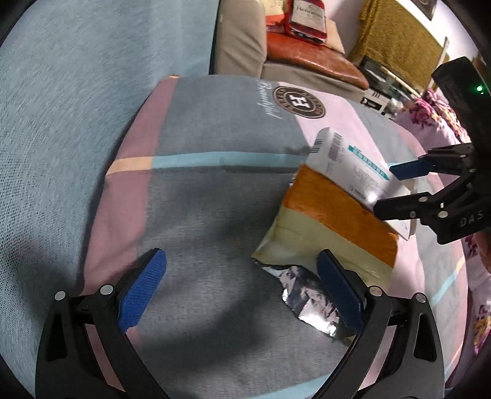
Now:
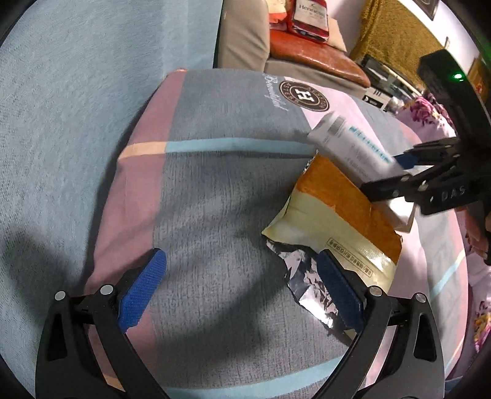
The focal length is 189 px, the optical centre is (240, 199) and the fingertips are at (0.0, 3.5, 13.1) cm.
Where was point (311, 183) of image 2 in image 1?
[299, 197]
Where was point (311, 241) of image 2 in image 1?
[303, 260]
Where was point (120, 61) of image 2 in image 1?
[109, 68]
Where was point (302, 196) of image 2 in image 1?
[289, 213]
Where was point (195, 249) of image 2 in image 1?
[181, 270]
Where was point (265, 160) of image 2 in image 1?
[253, 175]
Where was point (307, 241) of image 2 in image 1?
[299, 260]
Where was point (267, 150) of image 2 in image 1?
[256, 164]
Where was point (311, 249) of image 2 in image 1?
[304, 267]
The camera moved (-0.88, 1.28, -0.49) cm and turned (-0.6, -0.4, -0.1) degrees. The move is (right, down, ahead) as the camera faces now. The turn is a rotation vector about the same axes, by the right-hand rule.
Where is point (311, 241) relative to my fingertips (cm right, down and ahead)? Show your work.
Match in image 1: (303, 260)
Lens distortion: too large to triangulate
Depth by eye ≈ 11.8 cm
Right of the camera ≈ 4.7 cm
Down from the camera ≈ 2.8 cm
From the fingertips = (right, down, depth) - fingertips = (4.7, 2.8, 11.8) - (0.0, 3.5, 13.1) = (4.7, -0.7, -1.3) cm
Is that point where the fingertips would close? maybe
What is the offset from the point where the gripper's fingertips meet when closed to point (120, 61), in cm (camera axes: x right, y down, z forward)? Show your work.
Match in image 1: (109, 68)
Lens distortion: too large to triangulate
Depth by eye ≈ 13.3 cm
Right of the camera ≈ -13.3 cm
Down from the camera ≈ -15.2 cm
From the fingertips = (right, down, depth) - fingertips = (-13.3, -15.2, 13.3) - (0.0, 3.5, 13.1) = (-13.3, -18.7, 0.2) cm
Is that point where the fingertips would close? no
